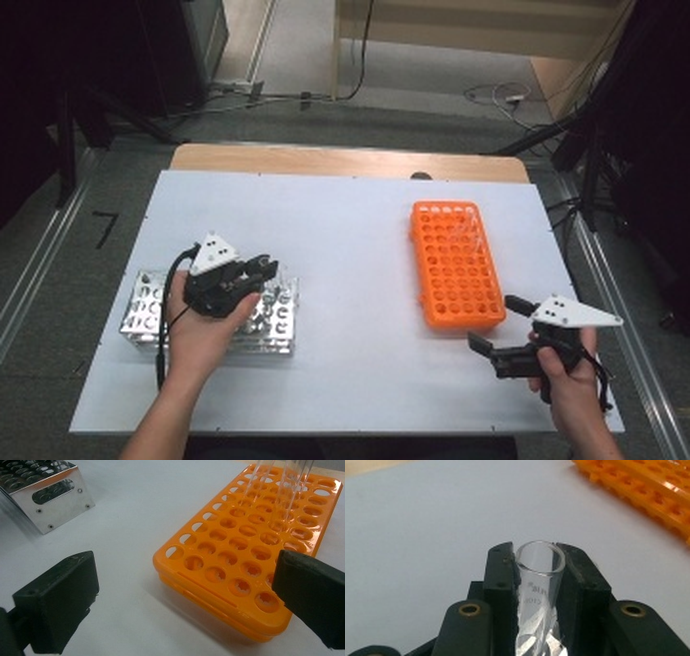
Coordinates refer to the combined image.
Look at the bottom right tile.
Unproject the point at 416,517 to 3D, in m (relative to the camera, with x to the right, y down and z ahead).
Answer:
(-0.104, -0.042, 0.284)

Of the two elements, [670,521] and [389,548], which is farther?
[670,521]

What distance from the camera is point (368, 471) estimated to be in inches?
14.21

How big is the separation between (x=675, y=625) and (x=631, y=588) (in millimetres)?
46

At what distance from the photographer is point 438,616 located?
21.1 cm

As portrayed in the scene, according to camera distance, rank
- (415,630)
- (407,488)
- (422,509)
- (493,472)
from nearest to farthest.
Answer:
(415,630), (422,509), (407,488), (493,472)

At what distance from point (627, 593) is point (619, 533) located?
82 millimetres

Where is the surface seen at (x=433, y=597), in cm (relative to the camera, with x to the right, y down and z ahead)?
(-6.8, 3.2, 22.2)

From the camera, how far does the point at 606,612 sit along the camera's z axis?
7.8 centimetres

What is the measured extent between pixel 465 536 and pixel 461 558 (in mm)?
30

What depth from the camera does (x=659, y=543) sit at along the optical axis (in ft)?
1.016

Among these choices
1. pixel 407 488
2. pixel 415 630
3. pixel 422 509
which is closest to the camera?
pixel 415 630

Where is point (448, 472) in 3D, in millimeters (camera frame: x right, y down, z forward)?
(-87, -108, 351)

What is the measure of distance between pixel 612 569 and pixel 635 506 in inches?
4.65

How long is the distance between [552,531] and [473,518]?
0.086 meters

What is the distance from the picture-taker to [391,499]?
0.299 meters

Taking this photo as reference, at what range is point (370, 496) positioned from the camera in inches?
11.69

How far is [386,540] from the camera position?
0.257 m

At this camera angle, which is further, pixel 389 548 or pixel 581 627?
pixel 389 548

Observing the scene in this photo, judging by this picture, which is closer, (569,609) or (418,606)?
(569,609)

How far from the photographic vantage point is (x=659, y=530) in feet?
1.066

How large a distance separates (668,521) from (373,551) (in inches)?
11.99

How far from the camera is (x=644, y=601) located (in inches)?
9.90
